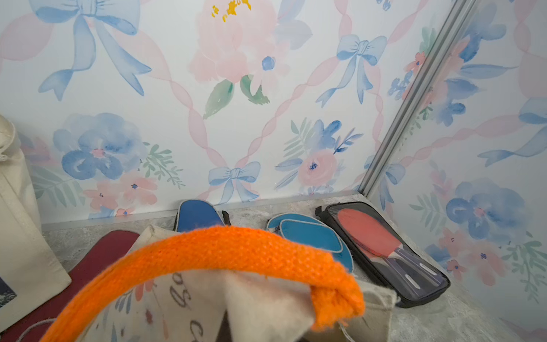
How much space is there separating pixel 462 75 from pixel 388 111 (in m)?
0.172

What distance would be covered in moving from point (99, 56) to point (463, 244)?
0.900m

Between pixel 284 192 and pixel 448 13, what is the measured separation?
1.920 feet

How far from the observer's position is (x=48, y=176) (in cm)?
40.9

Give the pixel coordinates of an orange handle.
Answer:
(217, 250)

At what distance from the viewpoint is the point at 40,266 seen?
0.299 meters

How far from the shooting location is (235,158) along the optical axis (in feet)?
1.974

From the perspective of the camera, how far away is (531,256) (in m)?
0.602

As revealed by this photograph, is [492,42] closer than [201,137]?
No

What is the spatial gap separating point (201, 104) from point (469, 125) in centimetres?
65.5

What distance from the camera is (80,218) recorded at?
18.68 inches

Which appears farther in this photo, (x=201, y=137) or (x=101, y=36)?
(x=201, y=137)

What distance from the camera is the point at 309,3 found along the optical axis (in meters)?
0.501

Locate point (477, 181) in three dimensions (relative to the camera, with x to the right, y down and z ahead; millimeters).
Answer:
(489, 26, 677)

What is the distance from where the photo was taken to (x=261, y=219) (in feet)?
2.080

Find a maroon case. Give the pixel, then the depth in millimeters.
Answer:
[105,257], 377 millimeters

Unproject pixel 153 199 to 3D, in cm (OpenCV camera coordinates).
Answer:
(-28.0, 6.1, 54.0)

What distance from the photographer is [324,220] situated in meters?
0.672

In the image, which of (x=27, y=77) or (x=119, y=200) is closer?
(x=27, y=77)
